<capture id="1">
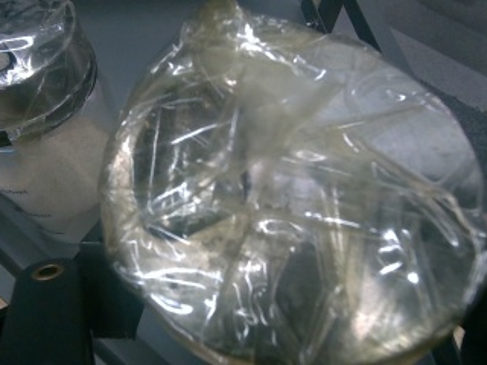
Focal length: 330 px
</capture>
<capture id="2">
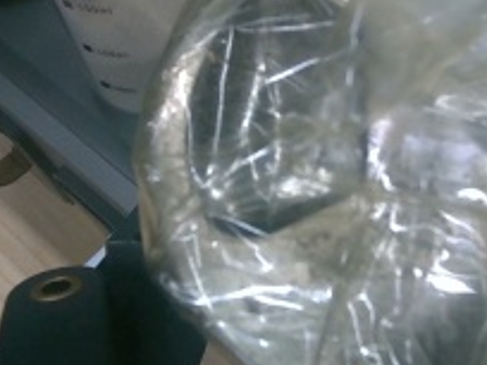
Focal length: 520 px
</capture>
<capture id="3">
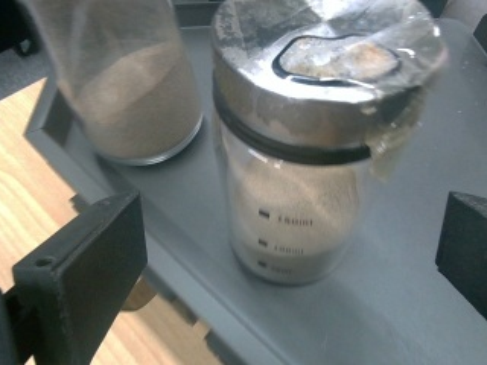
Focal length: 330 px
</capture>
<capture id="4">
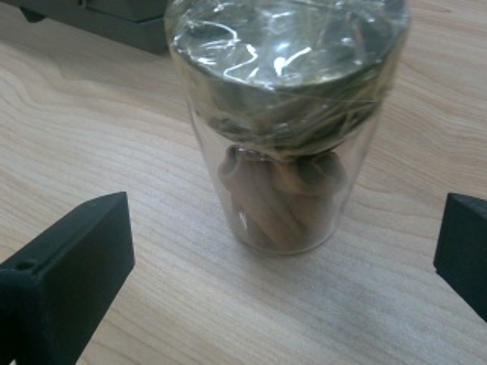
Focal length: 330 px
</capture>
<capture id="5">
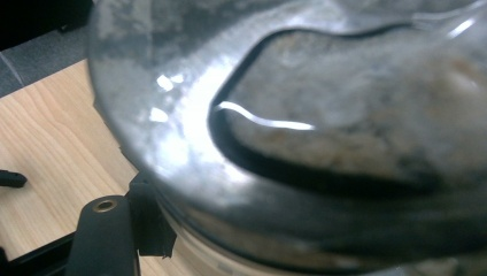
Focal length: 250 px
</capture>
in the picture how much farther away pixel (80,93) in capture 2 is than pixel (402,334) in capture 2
About 16.7 centimeters
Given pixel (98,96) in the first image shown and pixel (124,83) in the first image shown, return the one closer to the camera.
Pixel (98,96) in the first image shown
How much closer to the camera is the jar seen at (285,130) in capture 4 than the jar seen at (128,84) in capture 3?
7.4 centimeters
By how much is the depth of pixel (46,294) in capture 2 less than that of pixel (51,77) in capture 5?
31.4 centimeters
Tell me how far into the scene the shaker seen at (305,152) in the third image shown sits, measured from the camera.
About 7.9 centimeters
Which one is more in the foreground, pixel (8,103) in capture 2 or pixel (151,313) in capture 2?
Pixel (151,313) in capture 2
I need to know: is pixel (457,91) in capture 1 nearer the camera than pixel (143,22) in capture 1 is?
No
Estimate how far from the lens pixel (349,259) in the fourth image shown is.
About 14.2 centimeters
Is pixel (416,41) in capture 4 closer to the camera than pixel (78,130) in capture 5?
Yes
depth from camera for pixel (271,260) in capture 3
About 12.7 centimeters
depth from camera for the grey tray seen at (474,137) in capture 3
About 18.5 centimeters
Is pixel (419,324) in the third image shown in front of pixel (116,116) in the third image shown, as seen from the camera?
Yes
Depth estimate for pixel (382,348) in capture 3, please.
About 12.7 centimeters
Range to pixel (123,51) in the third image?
About 13.1 centimeters
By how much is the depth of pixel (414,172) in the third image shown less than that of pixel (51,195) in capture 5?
11.7 centimeters
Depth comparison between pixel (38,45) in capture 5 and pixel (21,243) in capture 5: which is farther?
Pixel (38,45) in capture 5
